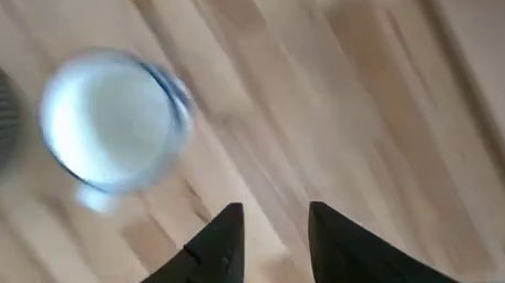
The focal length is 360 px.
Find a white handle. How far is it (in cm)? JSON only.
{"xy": [96, 199], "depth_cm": 34.5}
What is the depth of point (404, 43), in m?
0.300
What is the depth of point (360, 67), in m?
0.306
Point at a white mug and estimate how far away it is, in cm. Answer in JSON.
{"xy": [116, 117], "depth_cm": 21.9}
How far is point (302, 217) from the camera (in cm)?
33.8
